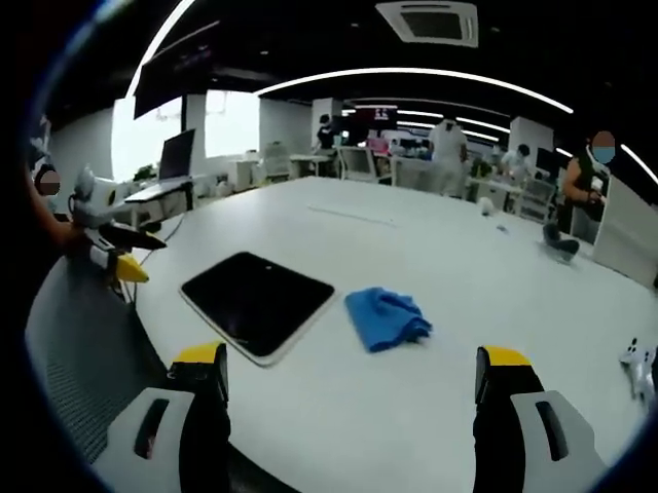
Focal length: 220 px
Edge to edge, the crumpled blue cleaning cloth seen at (x=386, y=317) spans 84 mm.
The scene depth at the crumpled blue cleaning cloth seen at (x=386, y=317) is 253 mm.
